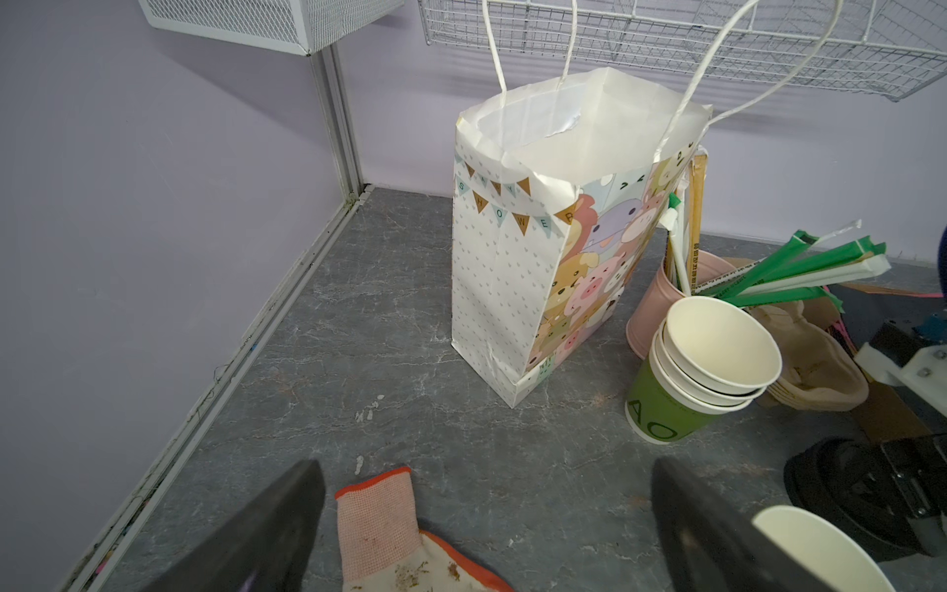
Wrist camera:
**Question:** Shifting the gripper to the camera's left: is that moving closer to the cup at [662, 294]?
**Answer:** No.

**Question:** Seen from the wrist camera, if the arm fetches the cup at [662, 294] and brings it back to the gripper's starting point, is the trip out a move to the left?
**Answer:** No.

